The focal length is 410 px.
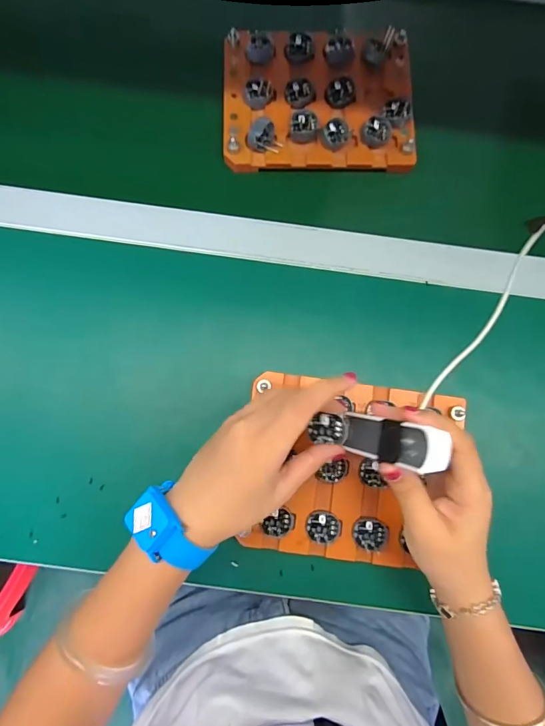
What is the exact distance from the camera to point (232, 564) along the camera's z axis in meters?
0.362

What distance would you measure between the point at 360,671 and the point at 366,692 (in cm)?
1.7

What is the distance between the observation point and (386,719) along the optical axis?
0.342 meters

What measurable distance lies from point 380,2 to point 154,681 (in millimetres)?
1348

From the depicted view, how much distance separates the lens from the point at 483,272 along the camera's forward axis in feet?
1.282

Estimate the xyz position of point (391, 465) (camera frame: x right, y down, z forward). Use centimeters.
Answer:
(7.4, 6.3, 25.6)

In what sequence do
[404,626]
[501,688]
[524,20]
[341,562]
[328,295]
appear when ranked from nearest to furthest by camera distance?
[501,688], [341,562], [328,295], [404,626], [524,20]

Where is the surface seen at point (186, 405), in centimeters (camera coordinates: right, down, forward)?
(-7.9, 3.9, 38.2)

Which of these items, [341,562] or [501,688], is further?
[341,562]

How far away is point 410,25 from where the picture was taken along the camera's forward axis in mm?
1038

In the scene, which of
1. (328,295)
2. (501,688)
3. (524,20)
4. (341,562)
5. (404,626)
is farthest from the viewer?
(524,20)

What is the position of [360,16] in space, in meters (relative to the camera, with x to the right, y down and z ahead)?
(0.210, -0.829, 0.991)

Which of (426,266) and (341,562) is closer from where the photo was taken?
(341,562)

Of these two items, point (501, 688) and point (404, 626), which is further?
point (404, 626)

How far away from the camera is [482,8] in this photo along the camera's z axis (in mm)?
960

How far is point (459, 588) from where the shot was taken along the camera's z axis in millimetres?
276

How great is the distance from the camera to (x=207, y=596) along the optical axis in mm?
462

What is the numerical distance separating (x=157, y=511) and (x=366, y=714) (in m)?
0.256

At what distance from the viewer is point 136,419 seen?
380 mm

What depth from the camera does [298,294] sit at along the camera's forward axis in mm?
397

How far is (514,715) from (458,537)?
5.16 inches

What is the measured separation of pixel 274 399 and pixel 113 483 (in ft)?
0.642

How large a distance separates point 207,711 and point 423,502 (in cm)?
25.3
